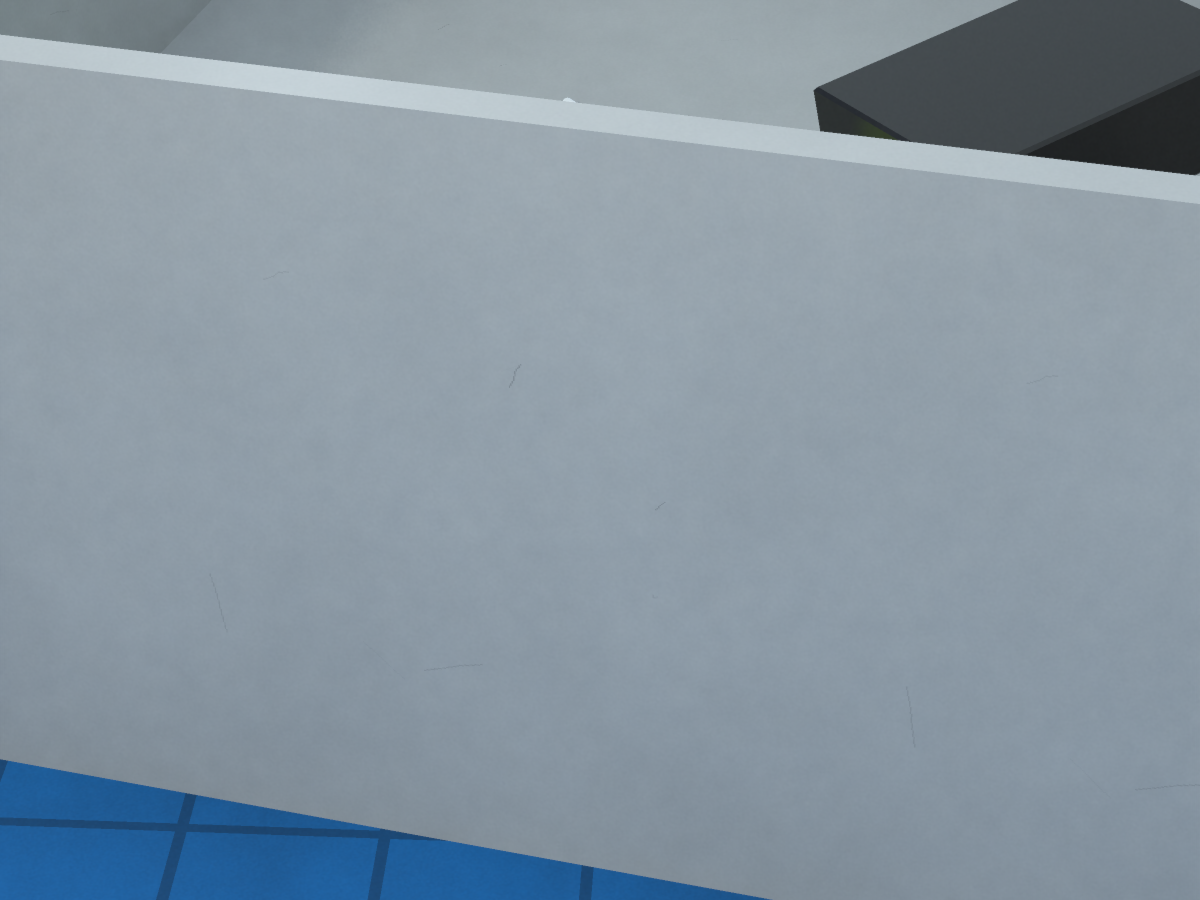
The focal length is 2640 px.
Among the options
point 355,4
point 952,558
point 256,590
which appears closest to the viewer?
point 952,558

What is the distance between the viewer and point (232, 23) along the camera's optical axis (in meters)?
0.901

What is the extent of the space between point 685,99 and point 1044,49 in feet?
0.951

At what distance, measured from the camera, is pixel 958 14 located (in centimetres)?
90.8

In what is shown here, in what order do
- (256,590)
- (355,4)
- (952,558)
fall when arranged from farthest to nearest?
(355,4)
(256,590)
(952,558)

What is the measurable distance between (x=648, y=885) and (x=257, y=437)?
12.5 cm

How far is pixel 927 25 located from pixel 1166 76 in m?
0.356

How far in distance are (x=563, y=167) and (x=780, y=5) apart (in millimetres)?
468

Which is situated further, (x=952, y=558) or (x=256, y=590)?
(x=256, y=590)

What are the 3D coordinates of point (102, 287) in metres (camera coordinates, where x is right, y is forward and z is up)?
(-0.095, 0.504, 0.031)

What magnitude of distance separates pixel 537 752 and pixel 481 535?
5.3cm

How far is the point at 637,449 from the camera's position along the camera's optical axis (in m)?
0.492

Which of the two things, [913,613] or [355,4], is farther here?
[355,4]

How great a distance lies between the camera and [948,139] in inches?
21.52

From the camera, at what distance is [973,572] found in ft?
1.597

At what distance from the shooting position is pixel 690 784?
0.532m

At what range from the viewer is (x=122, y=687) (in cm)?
55.9

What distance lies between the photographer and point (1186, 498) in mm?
466

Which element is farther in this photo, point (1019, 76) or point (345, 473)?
point (1019, 76)

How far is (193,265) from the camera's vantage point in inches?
19.51

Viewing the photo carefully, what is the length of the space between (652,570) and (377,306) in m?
0.073

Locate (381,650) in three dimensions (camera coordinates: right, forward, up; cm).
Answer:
(-4.4, 53.4, -4.1)

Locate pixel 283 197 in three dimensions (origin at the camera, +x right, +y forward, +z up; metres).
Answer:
(-0.058, 0.482, 0.046)
